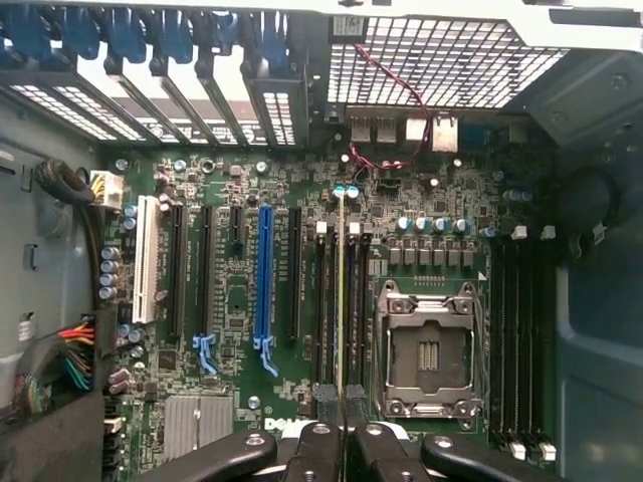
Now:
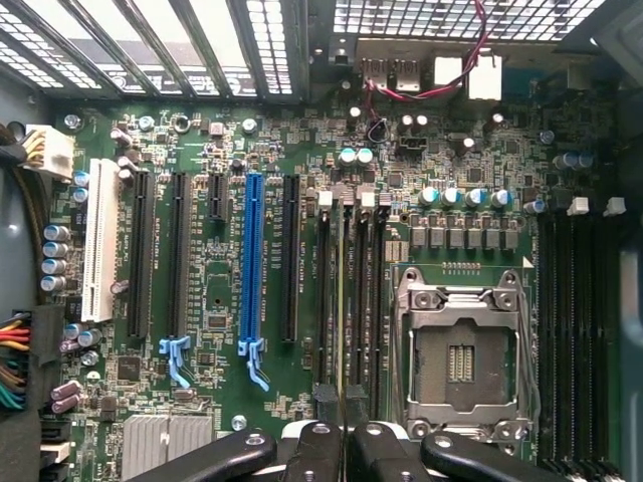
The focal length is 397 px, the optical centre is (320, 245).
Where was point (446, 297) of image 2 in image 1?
[416, 304]
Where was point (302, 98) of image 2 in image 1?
[303, 146]
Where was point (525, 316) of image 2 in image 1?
[480, 319]
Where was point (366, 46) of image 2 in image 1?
[352, 111]
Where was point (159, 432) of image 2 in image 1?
[192, 409]
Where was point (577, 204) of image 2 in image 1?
[518, 231]
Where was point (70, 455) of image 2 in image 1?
[122, 427]
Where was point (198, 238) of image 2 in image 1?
[221, 257]
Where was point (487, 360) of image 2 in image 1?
[449, 353]
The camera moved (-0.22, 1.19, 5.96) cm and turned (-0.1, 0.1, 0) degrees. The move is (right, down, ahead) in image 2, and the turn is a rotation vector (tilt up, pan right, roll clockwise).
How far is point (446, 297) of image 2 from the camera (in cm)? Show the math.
Same point in image 1: (416, 304)
Lens distortion: small
Without the rotation = (416, 304) rotated by (0.1, -0.1, 0) degrees = (415, 303)
Shift in x = 415 - 446 = -31 px
Pixels from centre = 415 - 320 = 95 px
Depth = (focal length * move right - pixels from centre * move ahead) / shift = (397 * (-0.22) - 95 * 5.96) / (-31) = (-87.34 - 566.2) / (-31) = -653.54 / (-31) = 21.1 cm
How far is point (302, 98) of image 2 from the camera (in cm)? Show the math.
Same point in image 1: (303, 146)
Lens distortion: small
Without the rotation = (303, 146) rotated by (0.1, -0.1, 0) degrees = (302, 145)
Shift in y = 145 - 98 = 47 px
Pixels from centre = 145 - 245 = -100 px
Depth = (focal length * move down - pixels from centre * move ahead) / shift = (397 * 1.19 - (-100) * 5.96) / 47 = (472.43 - (-596)) / 47 = 1068.43 / 47 = 22.7 cm
